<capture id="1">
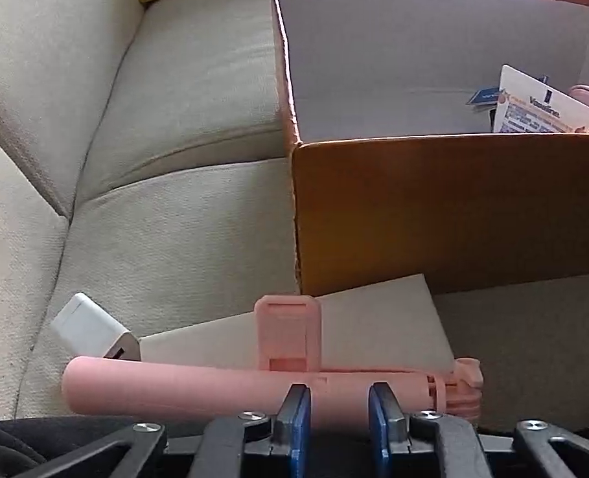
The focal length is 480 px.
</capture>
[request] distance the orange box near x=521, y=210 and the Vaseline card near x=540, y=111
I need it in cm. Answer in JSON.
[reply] {"value_cm": 5.8}
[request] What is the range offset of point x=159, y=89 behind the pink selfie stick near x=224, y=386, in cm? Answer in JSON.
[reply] {"value_cm": 29.4}
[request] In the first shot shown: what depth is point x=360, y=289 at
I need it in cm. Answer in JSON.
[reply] {"value_cm": 24.1}
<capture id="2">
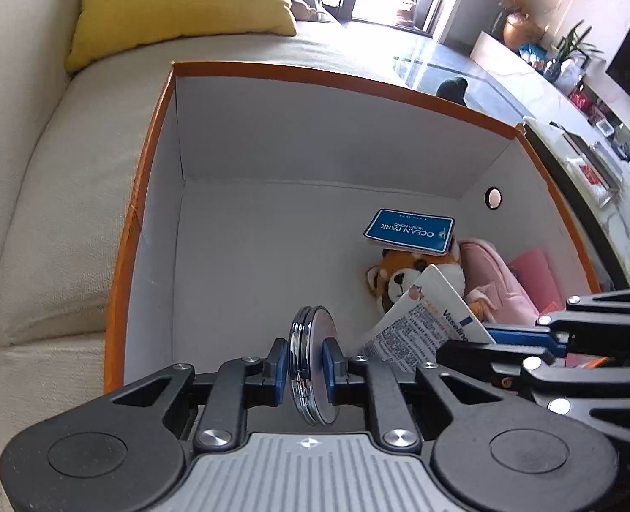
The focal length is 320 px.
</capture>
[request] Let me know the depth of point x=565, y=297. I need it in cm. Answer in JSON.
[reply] {"value_cm": 17.5}
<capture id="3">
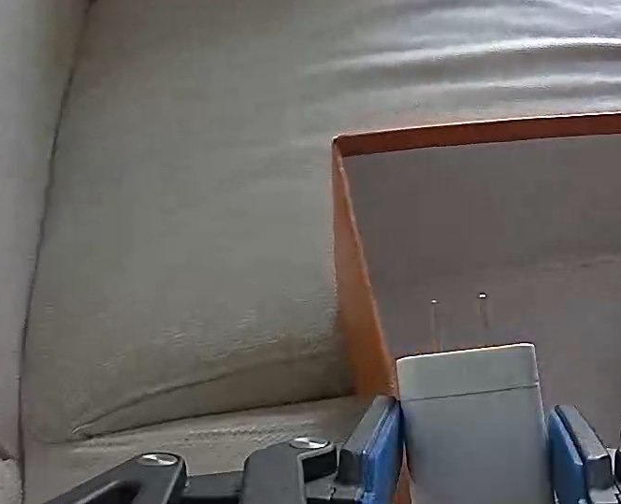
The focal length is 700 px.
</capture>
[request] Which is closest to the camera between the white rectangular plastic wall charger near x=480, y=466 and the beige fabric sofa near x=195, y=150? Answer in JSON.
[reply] {"value": "white rectangular plastic wall charger"}
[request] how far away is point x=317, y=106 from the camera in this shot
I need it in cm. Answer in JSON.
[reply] {"value_cm": 46.8}
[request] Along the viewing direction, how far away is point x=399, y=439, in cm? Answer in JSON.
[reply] {"value_cm": 12.5}
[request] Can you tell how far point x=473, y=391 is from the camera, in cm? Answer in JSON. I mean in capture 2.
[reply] {"value_cm": 7.5}
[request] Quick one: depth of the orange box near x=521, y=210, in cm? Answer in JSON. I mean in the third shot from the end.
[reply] {"value_cm": 21.8}
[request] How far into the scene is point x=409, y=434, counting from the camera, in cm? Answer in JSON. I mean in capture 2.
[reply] {"value_cm": 5.9}
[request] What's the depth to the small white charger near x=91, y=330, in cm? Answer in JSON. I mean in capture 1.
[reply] {"value_cm": 24.1}
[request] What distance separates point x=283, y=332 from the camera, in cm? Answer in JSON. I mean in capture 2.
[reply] {"value_cm": 18.8}
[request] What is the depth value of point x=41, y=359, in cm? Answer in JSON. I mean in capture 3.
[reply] {"value_cm": 39.6}
